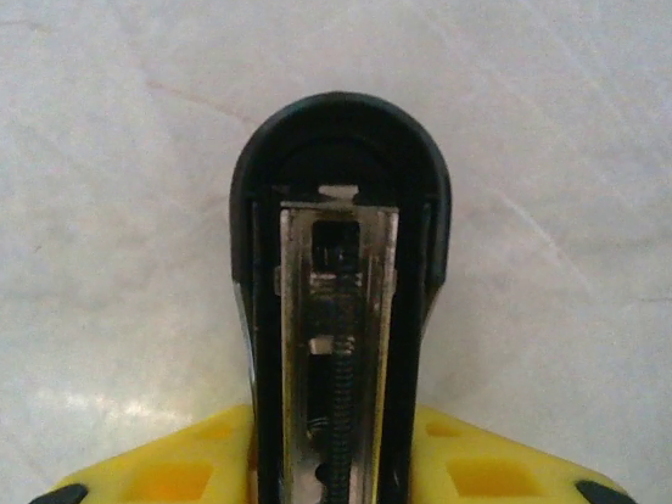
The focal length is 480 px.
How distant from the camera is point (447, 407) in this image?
95 mm

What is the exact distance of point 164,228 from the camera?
8.6cm

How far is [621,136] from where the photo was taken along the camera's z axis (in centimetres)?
8.3

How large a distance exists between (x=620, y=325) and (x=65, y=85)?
0.359ft

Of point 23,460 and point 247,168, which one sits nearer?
point 247,168

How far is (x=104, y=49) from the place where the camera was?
7.9 cm

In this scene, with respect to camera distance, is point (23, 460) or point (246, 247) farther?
point (23, 460)

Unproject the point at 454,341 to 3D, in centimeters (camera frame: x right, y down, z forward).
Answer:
(2.2, 1.7, 9.2)

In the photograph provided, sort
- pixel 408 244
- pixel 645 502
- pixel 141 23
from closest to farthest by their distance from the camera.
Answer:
pixel 408 244
pixel 141 23
pixel 645 502

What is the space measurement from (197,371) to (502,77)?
0.077 m

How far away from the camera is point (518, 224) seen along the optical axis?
3.41 inches

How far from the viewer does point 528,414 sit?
95 mm

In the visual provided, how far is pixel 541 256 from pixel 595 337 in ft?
0.065

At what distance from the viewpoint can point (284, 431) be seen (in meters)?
0.066

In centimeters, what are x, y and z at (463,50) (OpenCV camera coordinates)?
(2.1, -3.3, 8.0)

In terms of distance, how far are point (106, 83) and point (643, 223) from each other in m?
0.097

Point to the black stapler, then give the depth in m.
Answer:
(342,167), 0.061 m

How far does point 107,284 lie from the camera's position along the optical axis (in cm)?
8.9
